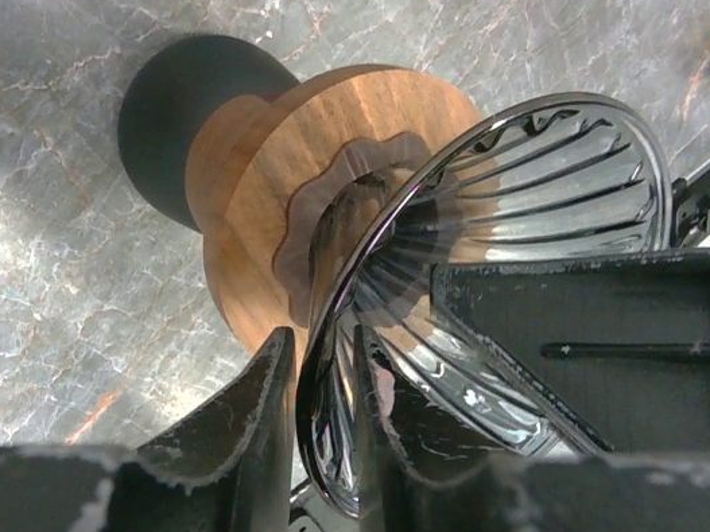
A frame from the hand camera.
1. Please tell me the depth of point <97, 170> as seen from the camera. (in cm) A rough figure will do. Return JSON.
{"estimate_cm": 26}
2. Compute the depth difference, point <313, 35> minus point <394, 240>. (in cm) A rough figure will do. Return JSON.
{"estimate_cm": 11}
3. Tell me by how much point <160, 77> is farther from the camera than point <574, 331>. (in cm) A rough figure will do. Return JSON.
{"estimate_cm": 9}
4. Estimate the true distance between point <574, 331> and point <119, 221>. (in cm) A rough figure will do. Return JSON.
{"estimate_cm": 21}
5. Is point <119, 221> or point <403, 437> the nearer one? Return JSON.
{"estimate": "point <403, 437>"}
